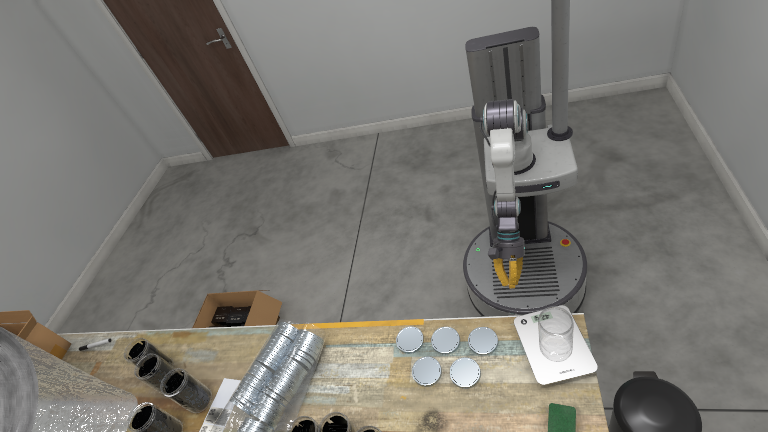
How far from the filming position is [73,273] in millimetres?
3220

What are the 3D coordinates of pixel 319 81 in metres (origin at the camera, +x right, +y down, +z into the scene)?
(-0.488, -1.018, 3.369)

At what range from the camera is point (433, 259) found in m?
2.600

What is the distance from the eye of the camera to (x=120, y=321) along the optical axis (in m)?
2.960

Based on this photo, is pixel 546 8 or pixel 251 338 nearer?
pixel 251 338

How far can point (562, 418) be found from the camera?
3.711ft

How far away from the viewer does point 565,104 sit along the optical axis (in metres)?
1.543

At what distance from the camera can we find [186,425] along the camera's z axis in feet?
4.738

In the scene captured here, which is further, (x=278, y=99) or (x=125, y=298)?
(x=278, y=99)

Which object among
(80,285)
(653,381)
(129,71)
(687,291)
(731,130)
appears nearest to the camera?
(653,381)

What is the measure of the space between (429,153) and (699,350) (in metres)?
2.003

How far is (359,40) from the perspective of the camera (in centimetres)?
309.5

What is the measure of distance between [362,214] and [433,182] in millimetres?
534

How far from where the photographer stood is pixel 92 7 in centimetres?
314.1

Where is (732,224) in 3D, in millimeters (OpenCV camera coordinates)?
(1751, 43, 2236)

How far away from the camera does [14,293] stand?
9.285ft

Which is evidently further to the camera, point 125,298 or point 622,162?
point 125,298

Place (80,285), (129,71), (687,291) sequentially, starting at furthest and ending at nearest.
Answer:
(129,71)
(80,285)
(687,291)

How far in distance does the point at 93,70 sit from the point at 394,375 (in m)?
3.582

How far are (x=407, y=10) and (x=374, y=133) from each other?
1025mm

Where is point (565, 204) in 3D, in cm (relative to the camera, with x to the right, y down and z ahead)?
(106.5, -6.7, 261.2)

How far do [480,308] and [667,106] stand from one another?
6.525ft

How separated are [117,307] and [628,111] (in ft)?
12.247
